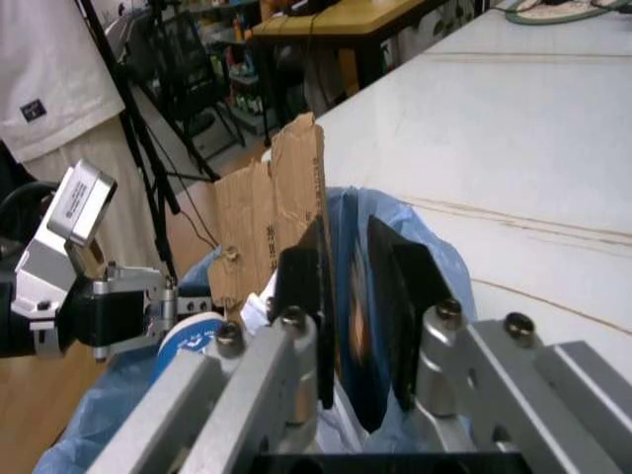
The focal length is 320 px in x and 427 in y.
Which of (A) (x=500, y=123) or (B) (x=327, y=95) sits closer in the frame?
(A) (x=500, y=123)

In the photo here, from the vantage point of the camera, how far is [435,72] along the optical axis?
59.4 centimetres

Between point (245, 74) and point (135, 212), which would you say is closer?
point (135, 212)

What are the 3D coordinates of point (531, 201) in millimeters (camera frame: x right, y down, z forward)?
(224, -27, 321)

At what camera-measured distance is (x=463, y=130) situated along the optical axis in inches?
17.40

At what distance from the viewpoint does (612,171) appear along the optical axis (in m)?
0.315

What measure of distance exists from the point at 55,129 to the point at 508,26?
113.4 centimetres

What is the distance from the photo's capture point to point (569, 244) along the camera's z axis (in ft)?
0.909

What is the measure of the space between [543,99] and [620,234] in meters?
0.224

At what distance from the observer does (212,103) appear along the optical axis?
9.220 ft

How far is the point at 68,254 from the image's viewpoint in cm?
22.2

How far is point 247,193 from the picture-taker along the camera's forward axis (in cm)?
20.7

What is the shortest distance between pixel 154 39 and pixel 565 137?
3.420m

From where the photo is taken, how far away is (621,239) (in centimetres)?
26.5

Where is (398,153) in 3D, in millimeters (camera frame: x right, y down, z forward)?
(123, -89, 453)

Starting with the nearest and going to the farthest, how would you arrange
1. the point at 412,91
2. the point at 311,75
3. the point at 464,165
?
the point at 464,165 → the point at 412,91 → the point at 311,75

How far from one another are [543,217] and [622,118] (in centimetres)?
16.9

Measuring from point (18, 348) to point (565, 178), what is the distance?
0.488m

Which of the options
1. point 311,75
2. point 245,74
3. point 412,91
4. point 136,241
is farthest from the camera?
point 245,74

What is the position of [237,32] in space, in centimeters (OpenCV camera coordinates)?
(-62.0, -128.8, 266.5)

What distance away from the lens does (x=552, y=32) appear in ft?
1.841

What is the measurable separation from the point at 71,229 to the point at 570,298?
0.371 m

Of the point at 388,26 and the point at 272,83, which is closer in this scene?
the point at 388,26
